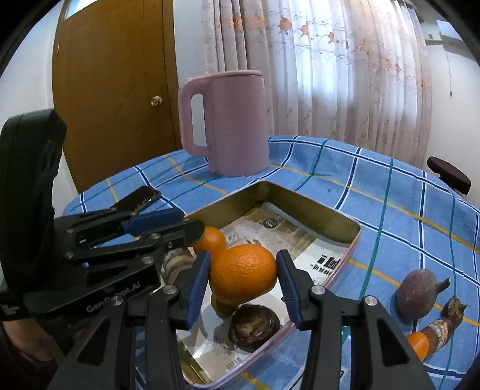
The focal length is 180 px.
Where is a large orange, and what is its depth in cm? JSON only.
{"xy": [243, 273], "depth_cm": 9.8}
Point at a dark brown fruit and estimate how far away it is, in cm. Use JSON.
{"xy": [255, 325], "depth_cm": 10.9}
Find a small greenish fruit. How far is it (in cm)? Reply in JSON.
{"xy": [220, 308], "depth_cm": 13.7}
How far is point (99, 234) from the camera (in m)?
0.114
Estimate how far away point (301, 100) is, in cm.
90.8
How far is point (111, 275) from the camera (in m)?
0.072
